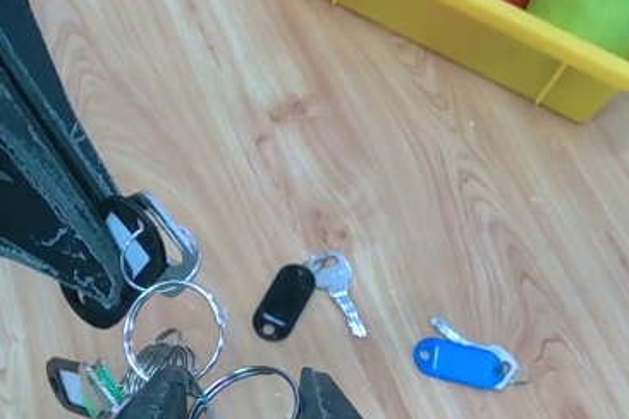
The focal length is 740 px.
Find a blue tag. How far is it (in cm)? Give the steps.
Location: (463, 359)
Endpoints: (415, 352), (504, 374)
Size in the image = sqrt((504 - 415)^2 + (374 - 352)^2) = 92 px
Actual size: about 4.9 cm
Distance from the camera = focal length * actual size / size in the image = 740 * 4.9 / 92 = 39.4 cm
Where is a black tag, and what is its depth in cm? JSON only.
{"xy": [284, 299], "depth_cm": 39.7}
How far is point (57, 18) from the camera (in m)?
0.467
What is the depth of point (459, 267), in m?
0.425
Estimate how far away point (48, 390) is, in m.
0.365
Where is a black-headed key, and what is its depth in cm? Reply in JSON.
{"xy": [129, 242], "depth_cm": 17.0}
